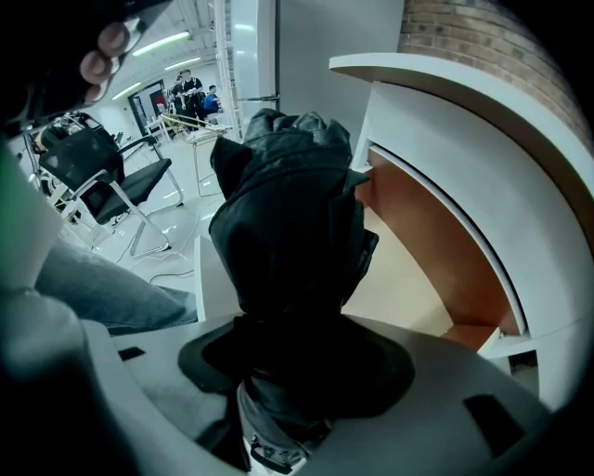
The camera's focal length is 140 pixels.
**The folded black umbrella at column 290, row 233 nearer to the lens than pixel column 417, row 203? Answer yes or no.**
Yes.

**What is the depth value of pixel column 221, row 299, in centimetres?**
15.2 cm.

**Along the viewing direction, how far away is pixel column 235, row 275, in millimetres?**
75 mm.

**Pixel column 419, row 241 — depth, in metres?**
0.164 m.

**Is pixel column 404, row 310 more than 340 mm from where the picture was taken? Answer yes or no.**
No.

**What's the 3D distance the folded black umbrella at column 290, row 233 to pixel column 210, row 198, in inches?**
49.1 in.

